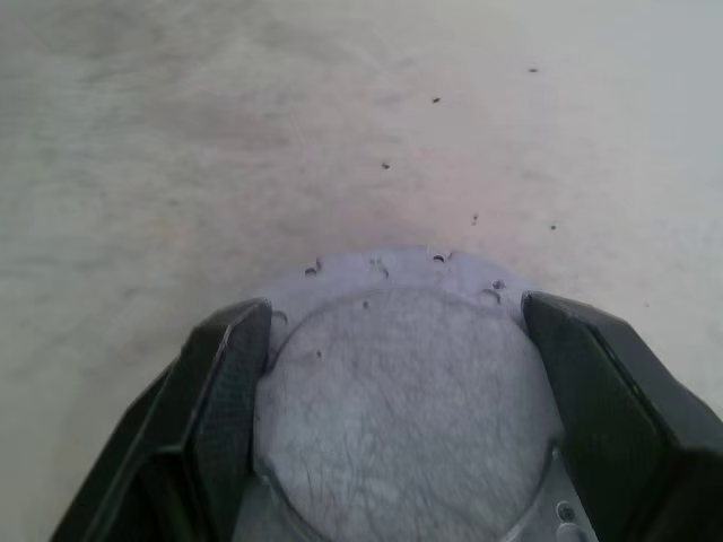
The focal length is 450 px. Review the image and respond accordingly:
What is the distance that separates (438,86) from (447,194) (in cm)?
5.3

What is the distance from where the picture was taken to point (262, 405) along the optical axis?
3.32 inches

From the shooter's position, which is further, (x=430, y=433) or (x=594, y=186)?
(x=594, y=186)

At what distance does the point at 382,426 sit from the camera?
80 mm

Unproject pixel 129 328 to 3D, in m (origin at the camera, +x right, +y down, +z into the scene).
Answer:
(-0.059, 0.015, 0.115)

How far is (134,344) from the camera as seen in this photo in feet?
0.369

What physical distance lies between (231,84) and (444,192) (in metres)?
0.094

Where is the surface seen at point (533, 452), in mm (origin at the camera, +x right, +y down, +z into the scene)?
(31, 32, 78)

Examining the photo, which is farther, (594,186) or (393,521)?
(594,186)

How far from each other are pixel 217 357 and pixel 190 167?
0.318 feet

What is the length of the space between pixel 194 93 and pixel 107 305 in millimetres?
91

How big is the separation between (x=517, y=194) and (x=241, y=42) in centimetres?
12.9

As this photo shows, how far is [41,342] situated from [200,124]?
8.8 cm

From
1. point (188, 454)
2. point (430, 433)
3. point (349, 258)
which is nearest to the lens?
point (188, 454)

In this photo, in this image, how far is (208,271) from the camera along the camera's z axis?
0.126m

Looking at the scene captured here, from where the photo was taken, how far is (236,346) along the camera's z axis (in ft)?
0.255

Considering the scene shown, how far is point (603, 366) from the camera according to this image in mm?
69

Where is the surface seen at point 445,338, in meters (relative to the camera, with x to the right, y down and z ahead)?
(0.019, 0.014, 0.092)

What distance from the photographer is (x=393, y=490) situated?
7.4cm

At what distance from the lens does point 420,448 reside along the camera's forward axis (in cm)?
7.8

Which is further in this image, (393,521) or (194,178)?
(194,178)

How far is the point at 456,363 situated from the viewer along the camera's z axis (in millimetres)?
89

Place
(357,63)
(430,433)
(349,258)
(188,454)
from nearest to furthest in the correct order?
(188,454), (430,433), (349,258), (357,63)
